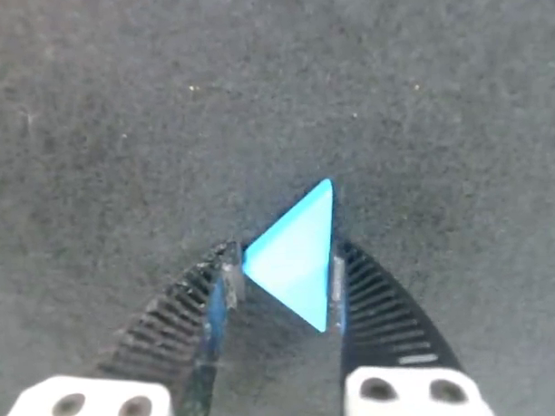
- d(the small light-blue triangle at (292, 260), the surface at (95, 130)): 6.1 cm
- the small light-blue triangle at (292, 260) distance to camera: 11.3 cm
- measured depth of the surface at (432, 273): 13.3 cm
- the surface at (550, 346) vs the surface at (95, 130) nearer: the surface at (95, 130)
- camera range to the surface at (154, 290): 13.0 cm
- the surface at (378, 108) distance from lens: 10.4 cm
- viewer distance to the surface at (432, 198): 11.9 cm
